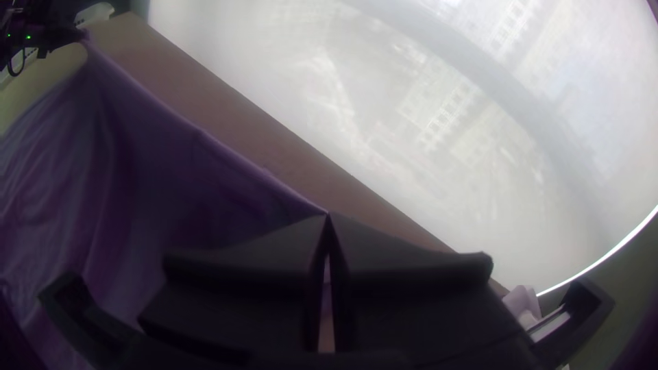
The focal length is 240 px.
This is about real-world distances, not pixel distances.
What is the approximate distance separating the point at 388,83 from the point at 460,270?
0.434 metres

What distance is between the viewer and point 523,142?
1.063ft

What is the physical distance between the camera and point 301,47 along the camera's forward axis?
0.488 metres

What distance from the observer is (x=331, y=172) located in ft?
0.919

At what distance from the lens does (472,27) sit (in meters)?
0.291

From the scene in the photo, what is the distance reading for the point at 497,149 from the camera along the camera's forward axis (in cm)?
36.3

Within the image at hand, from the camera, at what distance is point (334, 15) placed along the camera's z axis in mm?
414

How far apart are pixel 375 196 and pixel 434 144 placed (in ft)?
0.733

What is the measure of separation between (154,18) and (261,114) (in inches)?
38.97

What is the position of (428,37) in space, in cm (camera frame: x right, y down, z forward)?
(17.1, -20.8, 34.6)

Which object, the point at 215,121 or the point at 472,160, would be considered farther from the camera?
the point at 472,160

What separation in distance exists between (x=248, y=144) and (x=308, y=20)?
13.33 inches

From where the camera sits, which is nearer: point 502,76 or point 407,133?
point 502,76

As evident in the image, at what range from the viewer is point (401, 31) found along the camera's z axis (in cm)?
36.6

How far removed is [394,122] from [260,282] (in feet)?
1.483

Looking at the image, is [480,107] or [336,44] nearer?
[480,107]

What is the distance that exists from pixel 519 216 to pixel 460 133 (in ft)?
0.806

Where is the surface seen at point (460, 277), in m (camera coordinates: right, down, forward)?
(0.026, 0.024, 0.037)

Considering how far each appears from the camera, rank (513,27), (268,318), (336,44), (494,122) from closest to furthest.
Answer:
1. (268,318)
2. (513,27)
3. (494,122)
4. (336,44)

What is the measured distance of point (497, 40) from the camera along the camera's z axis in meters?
0.276

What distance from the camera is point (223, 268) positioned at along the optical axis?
3.7 centimetres

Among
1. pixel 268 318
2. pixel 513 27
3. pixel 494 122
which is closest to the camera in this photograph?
pixel 268 318

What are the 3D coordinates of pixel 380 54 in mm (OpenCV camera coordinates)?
(96, -194, 410)
